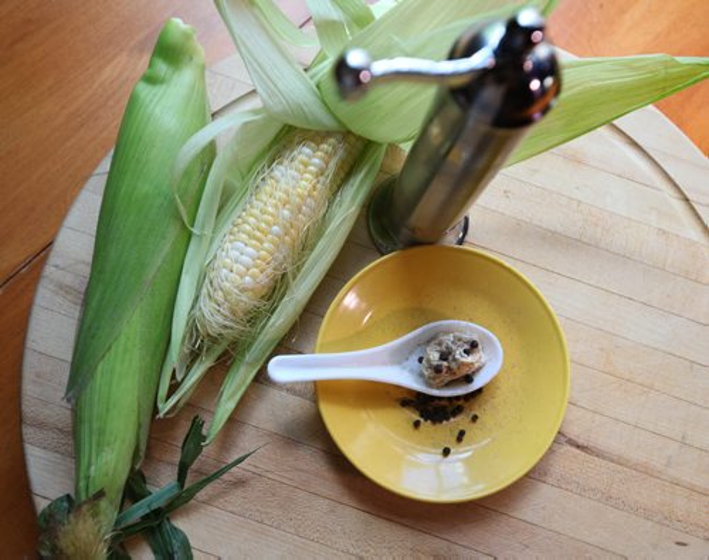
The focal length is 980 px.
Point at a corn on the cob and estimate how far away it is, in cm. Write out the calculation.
Location: (271, 230)
Edge pixels: (203, 336), (333, 132)
Apparent size = √((333 − 203)² + (336 − 132)²) = 242 px
Actual size ≈ 13.1 cm
Depth = focal length × actual size ÷ apparent size = 980 × 13.1 ÷ 242 = 53.0 cm
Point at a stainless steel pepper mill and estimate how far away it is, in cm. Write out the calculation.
Location: (458, 125)
Edge pixels: (379, 250), (532, 9)
Apparent size = √((532 − 379)² + (250 − 9)²) = 285 px
Actual size ≈ 12.7 cm
Depth = focal length × actual size ÷ apparent size = 980 × 12.7 ÷ 285 = 43.7 cm
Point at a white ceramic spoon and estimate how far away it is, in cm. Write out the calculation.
Location: (390, 360)
Edge pixels: (268, 372), (501, 355)
Apparent size = √((501 − 268)² + (372 − 355)²) = 234 px
Actual size ≈ 12.8 cm
Depth = focal length × actual size ÷ apparent size = 980 × 12.8 ÷ 234 = 53.6 cm
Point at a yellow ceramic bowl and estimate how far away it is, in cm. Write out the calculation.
Location: (501, 401)
Edge pixels: (427, 245), (467, 498)
Apparent size = √((467 − 427)² + (498 − 245)²) = 256 px
Actual size ≈ 14.2 cm
Depth = focal length × actual size ÷ apparent size = 980 × 14.2 ÷ 256 = 54.4 cm
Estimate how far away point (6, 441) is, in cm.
61.0
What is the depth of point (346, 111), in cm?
52.7
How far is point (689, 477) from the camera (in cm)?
55.1
